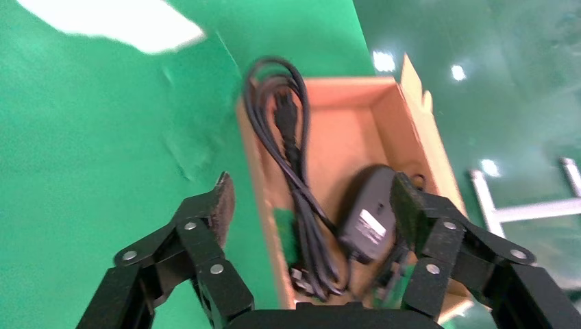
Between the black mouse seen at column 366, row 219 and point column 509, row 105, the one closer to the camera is the black mouse seen at column 366, row 219.
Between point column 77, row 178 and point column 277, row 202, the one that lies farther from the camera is point column 277, row 202.
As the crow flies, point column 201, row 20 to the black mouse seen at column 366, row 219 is 0.269 m.
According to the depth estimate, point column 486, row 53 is 1.653 m from the camera.
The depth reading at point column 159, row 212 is 0.250 m.
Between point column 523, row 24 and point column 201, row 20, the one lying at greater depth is point column 523, row 24.
